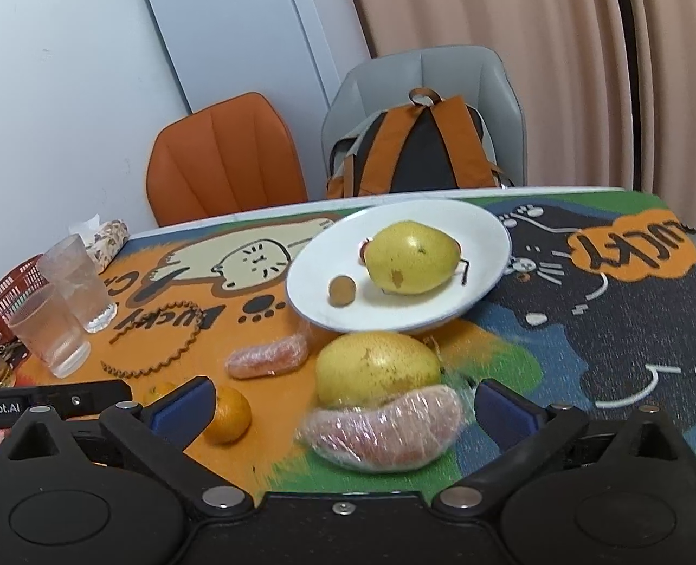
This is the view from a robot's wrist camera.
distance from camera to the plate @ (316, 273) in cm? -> 39.7 cm.
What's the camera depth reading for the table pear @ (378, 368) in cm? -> 23.8 cm.
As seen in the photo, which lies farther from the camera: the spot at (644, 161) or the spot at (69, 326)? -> The spot at (644, 161).
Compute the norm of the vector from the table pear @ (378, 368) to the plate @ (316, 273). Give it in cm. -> 17.7 cm.
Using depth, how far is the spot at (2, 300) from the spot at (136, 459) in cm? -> 75.8 cm.
